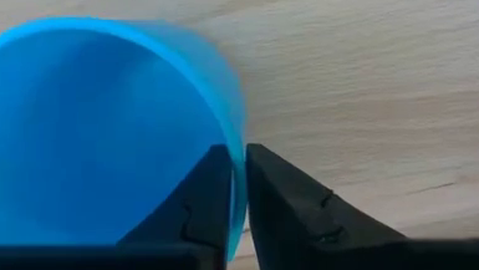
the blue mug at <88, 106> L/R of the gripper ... left
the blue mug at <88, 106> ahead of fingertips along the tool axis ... 4.9 cm
